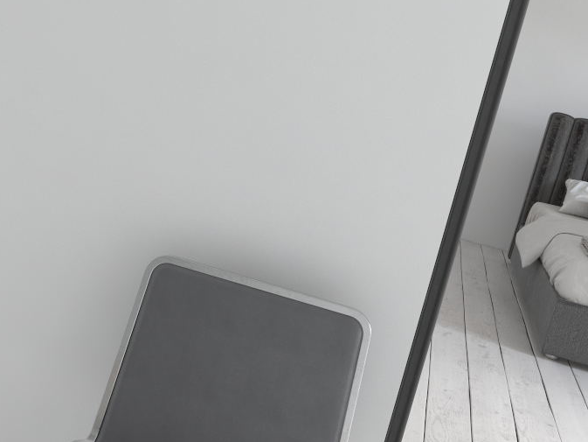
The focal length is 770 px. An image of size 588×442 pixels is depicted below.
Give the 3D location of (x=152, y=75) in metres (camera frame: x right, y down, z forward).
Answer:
(-0.27, -0.27, 1.45)

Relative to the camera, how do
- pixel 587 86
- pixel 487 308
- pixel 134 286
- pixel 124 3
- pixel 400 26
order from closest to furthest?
1. pixel 400 26
2. pixel 124 3
3. pixel 134 286
4. pixel 487 308
5. pixel 587 86

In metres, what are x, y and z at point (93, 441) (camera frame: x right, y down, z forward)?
(-0.36, 0.40, 1.39)

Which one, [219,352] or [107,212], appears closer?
[219,352]

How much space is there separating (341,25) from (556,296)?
2.87 metres

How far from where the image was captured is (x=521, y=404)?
3.24 metres

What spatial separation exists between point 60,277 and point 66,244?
0.24 feet

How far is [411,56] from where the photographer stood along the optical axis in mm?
1355

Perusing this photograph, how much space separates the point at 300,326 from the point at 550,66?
5244 mm

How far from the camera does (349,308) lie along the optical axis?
4.41 feet

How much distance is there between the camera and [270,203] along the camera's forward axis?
145 cm

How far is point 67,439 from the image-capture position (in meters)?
1.63

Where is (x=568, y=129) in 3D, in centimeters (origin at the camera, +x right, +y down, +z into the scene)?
(196, -65, 559)

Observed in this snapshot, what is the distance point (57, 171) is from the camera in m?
1.53

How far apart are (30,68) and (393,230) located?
0.77 meters

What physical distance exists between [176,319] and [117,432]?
23 cm

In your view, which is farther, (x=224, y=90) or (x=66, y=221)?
(x=66, y=221)

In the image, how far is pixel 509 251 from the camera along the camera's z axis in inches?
230

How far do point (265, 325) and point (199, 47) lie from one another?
521mm

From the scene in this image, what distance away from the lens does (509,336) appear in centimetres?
412

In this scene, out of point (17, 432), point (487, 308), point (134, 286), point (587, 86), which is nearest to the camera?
point (134, 286)

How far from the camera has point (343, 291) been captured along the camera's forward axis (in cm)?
145
